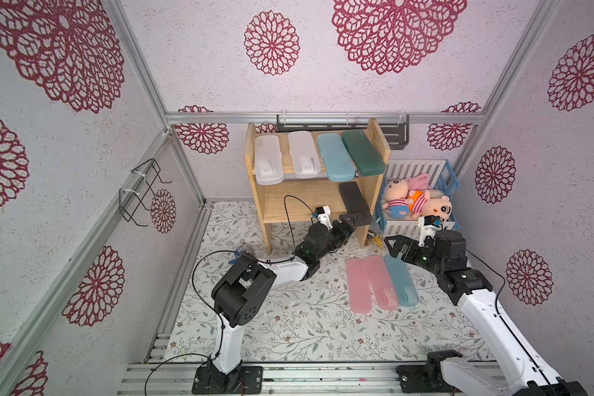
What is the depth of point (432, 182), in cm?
118.2
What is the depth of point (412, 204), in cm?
105.6
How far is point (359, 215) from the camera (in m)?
0.830
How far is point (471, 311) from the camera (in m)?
0.520
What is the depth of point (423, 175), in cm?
113.3
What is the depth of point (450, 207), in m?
1.011
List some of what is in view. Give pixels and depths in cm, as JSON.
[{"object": "black pencil case", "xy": [359, 213], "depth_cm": 83.7}, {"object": "dark green pencil case", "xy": [367, 161], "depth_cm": 71.3}, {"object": "teal pencil case on top", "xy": [339, 167], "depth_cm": 70.3}, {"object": "pink plush doll", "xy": [398, 201], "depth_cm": 105.4}, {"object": "wooden two-tier shelf", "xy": [375, 132], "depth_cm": 77.3}]
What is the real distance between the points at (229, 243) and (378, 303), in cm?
64.4
